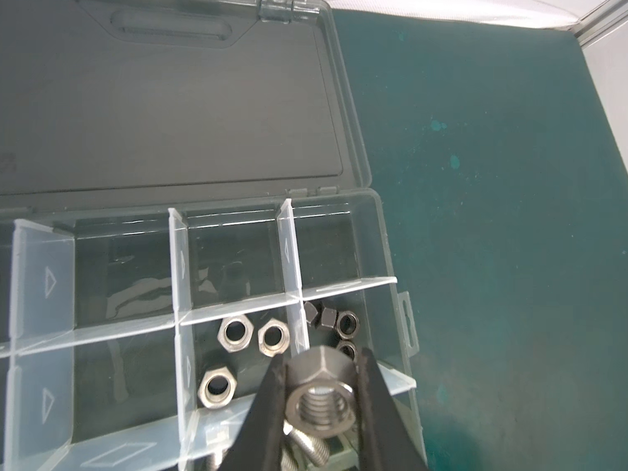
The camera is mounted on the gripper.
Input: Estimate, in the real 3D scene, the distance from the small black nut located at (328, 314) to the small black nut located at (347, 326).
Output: About 1.1 inches
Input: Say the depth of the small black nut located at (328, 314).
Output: About 8.4 inches
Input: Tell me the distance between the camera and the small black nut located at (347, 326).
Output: About 9.1 inches
